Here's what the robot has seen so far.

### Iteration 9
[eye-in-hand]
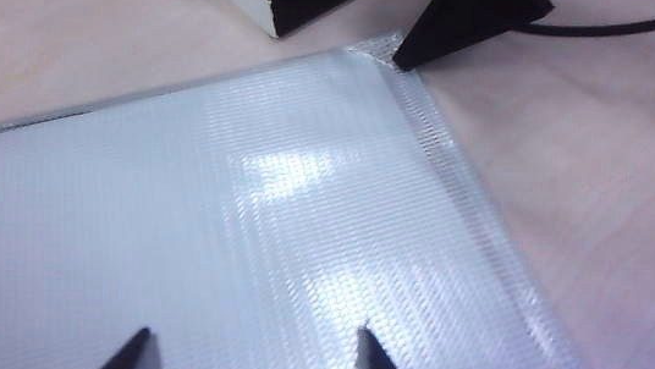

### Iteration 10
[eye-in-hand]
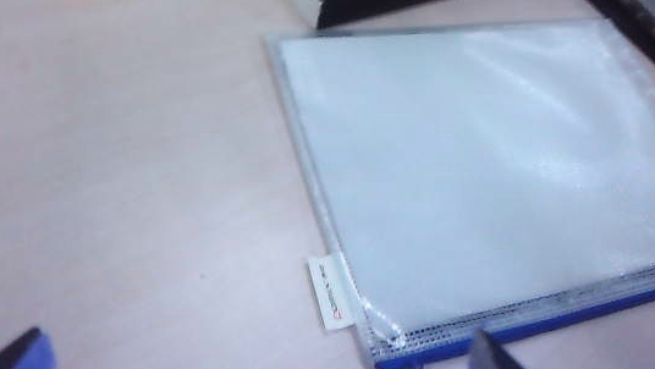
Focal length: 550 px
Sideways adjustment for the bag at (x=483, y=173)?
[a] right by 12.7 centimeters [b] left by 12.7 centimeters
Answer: a
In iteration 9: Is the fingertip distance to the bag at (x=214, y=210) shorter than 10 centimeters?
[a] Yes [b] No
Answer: b
